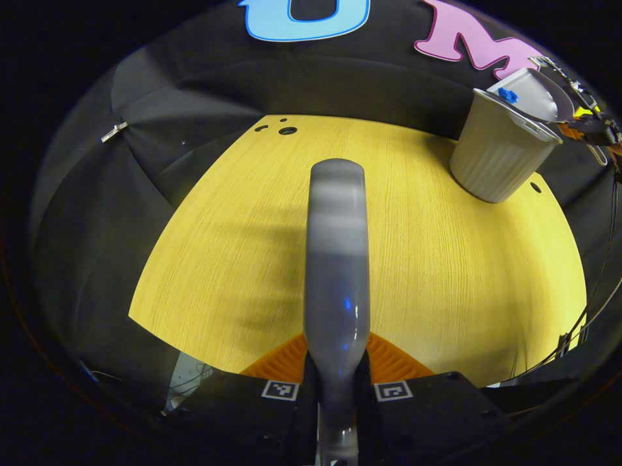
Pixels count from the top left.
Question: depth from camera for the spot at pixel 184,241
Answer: Approximately 360 millimeters

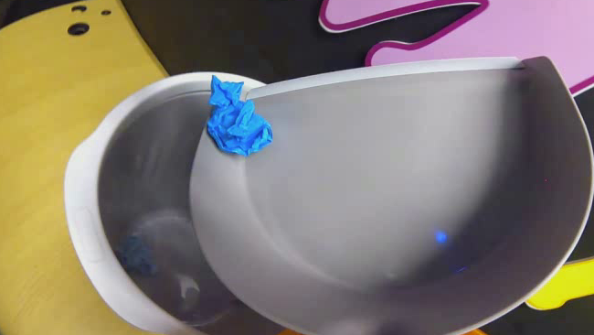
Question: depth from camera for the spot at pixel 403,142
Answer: Approximately 143 millimeters

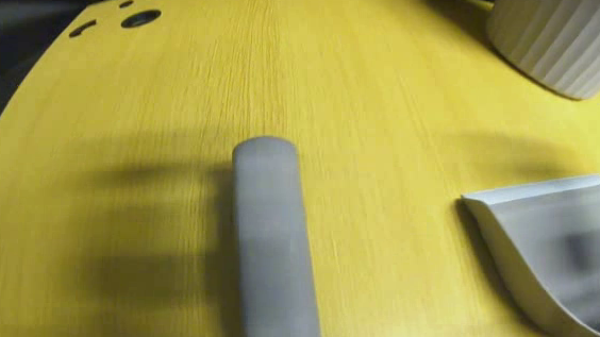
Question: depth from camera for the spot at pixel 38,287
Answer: Approximately 197 millimeters

